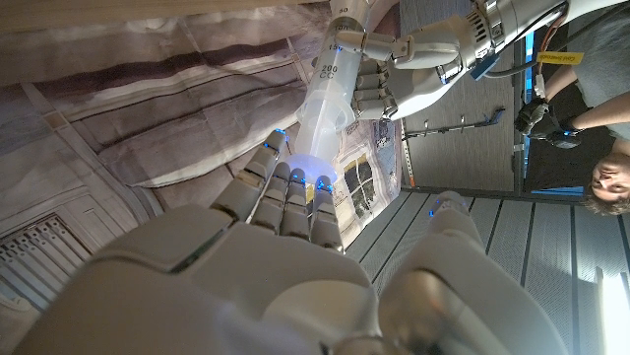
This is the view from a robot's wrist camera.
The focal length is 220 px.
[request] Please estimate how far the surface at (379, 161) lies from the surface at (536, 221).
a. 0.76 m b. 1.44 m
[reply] b.
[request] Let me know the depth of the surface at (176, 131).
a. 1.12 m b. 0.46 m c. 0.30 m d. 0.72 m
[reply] b.
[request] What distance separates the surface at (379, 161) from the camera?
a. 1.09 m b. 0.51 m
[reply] a.
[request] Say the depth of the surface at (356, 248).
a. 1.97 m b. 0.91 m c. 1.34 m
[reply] a.
